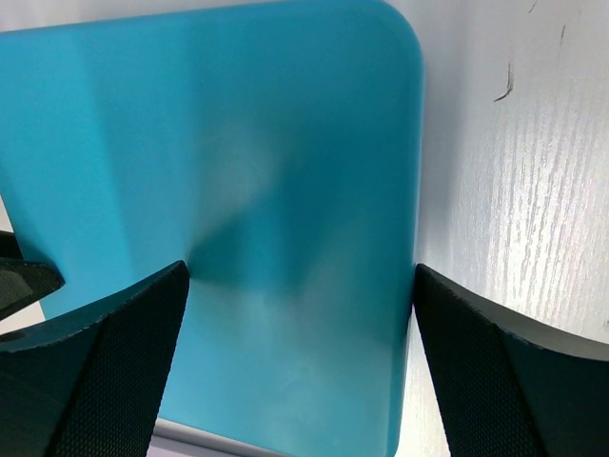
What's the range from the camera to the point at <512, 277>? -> 17.8 cm.
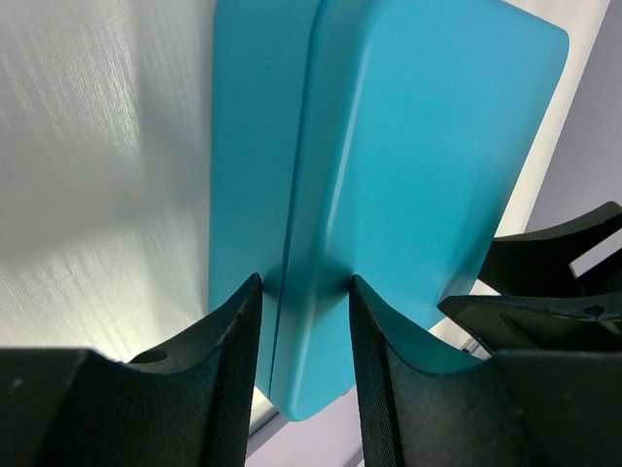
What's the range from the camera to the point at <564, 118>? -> 49.6 cm.
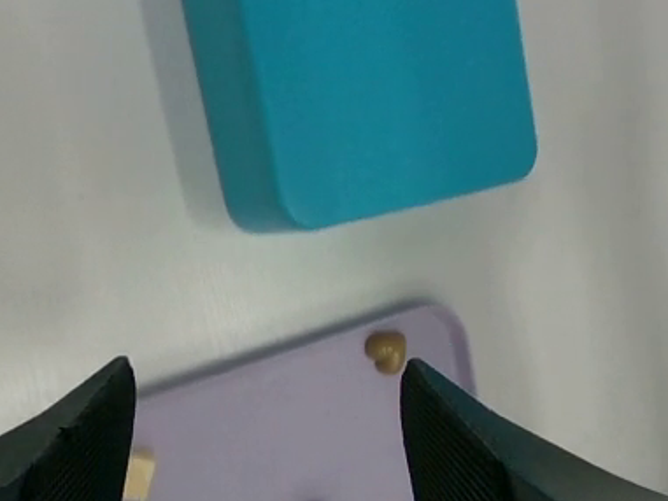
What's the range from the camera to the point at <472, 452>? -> 10.0 cm.
